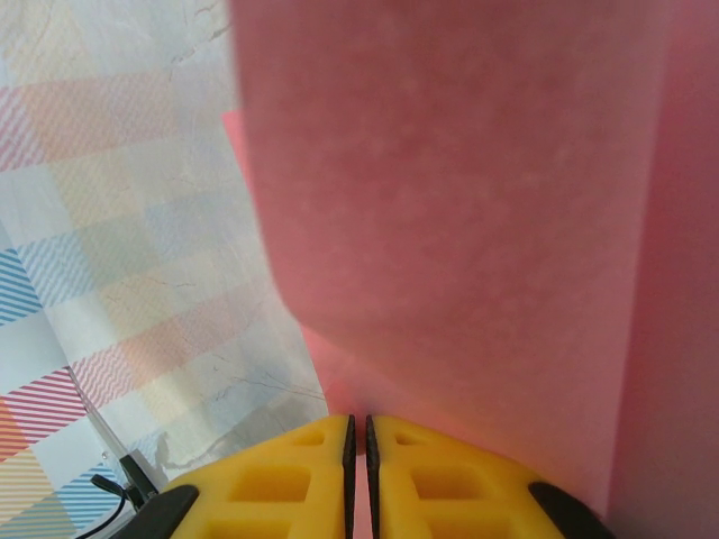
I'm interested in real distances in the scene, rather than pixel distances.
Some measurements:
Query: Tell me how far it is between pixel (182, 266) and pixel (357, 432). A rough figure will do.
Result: 3 inches
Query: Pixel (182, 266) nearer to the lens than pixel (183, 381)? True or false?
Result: true
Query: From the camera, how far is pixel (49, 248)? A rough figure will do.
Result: 12 inches
